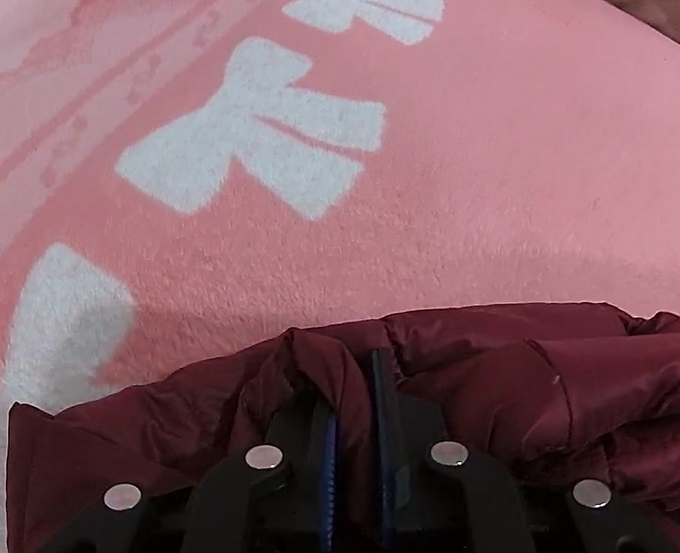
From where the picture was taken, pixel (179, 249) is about 14.9 centimetres away.
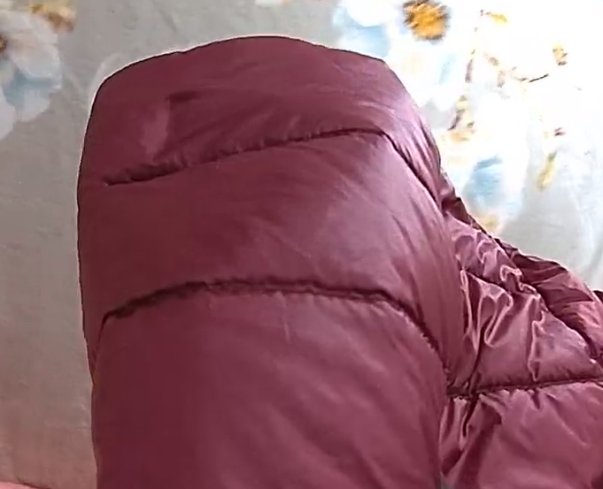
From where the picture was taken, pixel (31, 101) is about 51.8 centimetres away.
